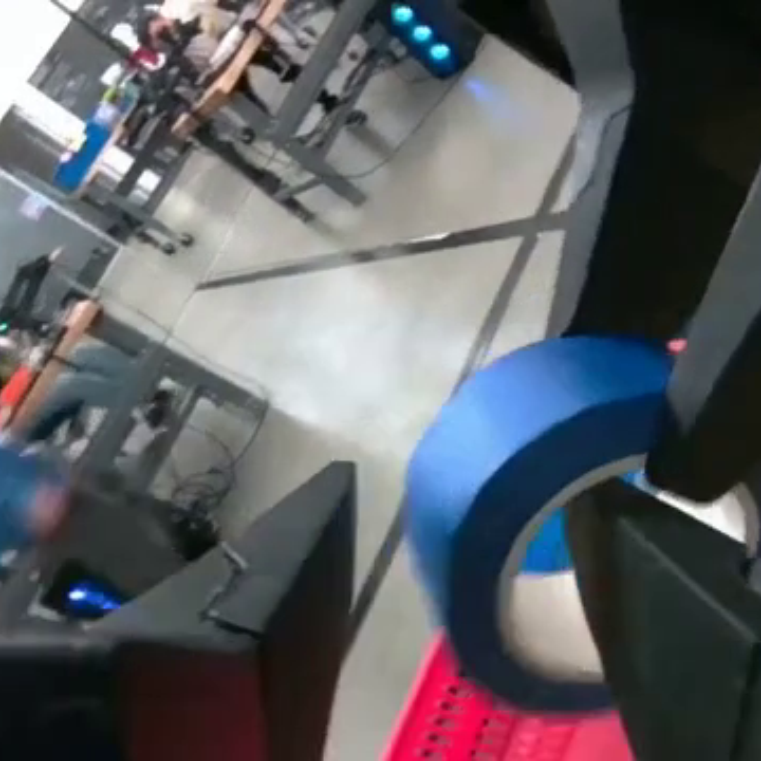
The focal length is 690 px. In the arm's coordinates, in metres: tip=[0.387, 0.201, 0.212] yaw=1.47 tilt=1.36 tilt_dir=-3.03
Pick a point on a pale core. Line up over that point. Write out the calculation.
Pale core: at (546, 603)
Where the gripper would land: (476, 506)
Offset right in the picture: about -0.005 m, after correcting for the viewing angle (in raw pixels, the point is right of the landing spot)
Offset up in the picture: about -0.004 m
Picture right, in the arm's axes = (cos(yaw), sin(yaw)) = (cos(1.47), sin(1.47)) = (0.101, 0.995)
Picture up, in the arm's axes = (-sin(yaw), cos(yaw)) = (-0.995, 0.101)
Move = offset right * picture right + offset up * picture up = -0.005 * (0.101, 0.995) + (-0.004) * (-0.995, 0.101) = (0.003, -0.005) m
Goal = tip + move = (0.387, 0.201) + (0.003, -0.005) = (0.390, 0.196) m
Length of the move = sqrt(0.003^2 + (-0.005)^2) = 0.006 m
Already lined up (within 0.02 m)? 0.006 < 0.02, so yes
